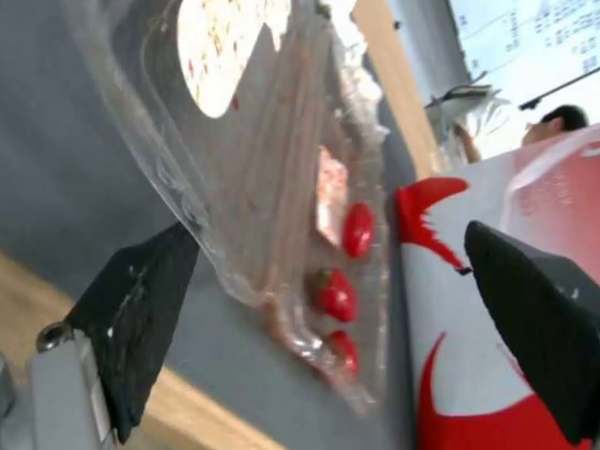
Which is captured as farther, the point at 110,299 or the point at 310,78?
the point at 310,78

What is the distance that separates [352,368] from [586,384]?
13.3 centimetres

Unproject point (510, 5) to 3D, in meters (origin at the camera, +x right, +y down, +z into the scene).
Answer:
(1.602, -1.247, 2.576)

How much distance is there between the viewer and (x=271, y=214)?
200mm

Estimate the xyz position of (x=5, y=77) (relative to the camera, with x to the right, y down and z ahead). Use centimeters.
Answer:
(-8.9, -3.3, 10.5)

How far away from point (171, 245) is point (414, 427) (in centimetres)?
28.2

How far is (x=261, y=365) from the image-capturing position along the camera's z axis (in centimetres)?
16.6

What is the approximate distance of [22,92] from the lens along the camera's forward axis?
0.11 meters

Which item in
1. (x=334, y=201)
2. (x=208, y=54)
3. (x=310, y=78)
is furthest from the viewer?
(x=310, y=78)

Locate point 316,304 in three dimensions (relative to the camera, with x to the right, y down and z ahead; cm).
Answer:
(1.0, 3.6, 20.5)

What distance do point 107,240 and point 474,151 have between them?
6.928ft

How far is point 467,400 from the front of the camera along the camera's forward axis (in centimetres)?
27.0

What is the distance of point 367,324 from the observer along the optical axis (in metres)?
0.22

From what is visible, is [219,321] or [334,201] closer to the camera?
[219,321]

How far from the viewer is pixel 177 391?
12.9 centimetres

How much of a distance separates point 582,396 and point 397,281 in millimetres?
280

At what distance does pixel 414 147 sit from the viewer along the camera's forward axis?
58.6 cm

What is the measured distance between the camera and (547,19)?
2.57 metres

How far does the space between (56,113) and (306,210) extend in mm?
141

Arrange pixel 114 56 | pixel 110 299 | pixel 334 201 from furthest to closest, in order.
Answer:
pixel 334 201, pixel 114 56, pixel 110 299

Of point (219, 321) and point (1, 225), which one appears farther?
point (219, 321)

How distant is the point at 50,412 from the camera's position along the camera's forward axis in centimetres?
6.1

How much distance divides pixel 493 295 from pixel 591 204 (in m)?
0.20
